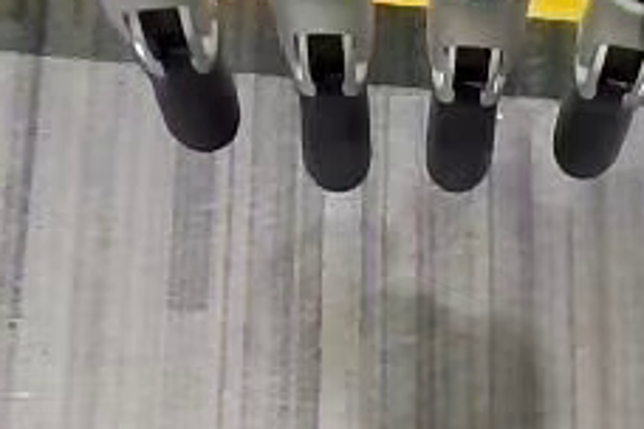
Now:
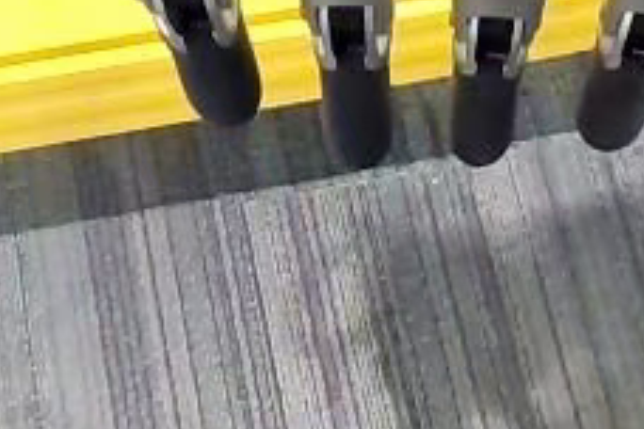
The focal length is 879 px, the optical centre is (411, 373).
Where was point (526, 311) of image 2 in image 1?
[551, 249]
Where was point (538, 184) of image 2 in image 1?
hidden
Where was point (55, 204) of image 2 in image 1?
hidden
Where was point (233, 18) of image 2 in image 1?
moved
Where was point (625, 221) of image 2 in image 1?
out of view
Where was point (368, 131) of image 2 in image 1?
moved
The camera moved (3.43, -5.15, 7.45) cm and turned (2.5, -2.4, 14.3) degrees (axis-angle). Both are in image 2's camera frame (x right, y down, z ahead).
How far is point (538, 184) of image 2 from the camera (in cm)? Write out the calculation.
Match in image 1: hidden, so can't triangulate
Depth by eye ≈ 62.6 cm
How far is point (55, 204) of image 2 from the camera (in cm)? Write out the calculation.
Match in image 1: hidden, so can't triangulate
Depth by eye ≈ 61.5 cm
